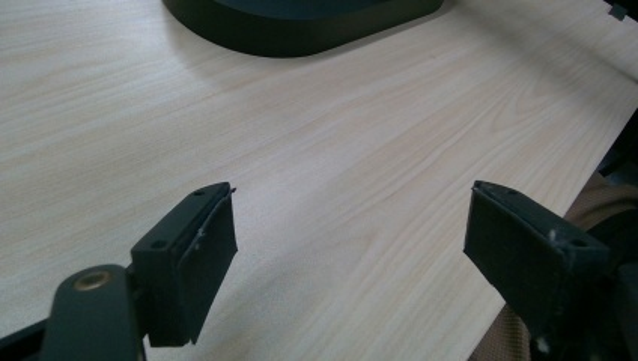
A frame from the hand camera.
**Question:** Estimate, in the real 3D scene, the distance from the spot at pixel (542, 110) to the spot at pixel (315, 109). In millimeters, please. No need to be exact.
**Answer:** 203 mm

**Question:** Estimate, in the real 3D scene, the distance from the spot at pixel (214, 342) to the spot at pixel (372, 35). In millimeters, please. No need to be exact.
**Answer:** 247 mm

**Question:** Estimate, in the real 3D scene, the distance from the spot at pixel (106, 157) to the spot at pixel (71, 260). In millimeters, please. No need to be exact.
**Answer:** 51 mm

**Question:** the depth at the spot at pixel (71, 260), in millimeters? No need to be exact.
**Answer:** 130 mm

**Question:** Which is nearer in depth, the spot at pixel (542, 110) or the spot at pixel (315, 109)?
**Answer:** the spot at pixel (315, 109)

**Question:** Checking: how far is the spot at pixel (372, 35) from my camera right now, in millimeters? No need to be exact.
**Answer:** 269 mm

